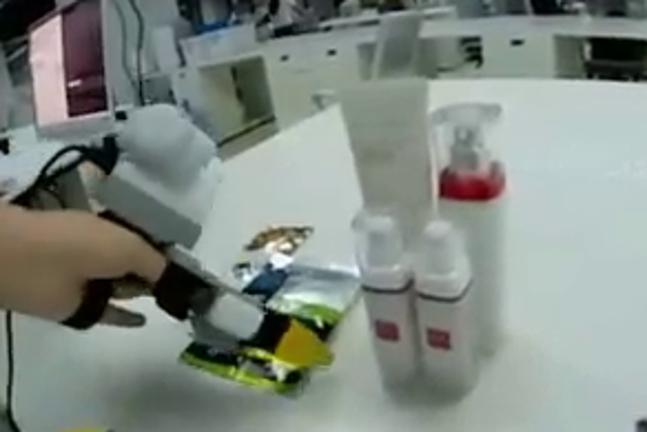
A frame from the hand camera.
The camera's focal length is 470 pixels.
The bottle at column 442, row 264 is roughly 3.0 centimetres across.
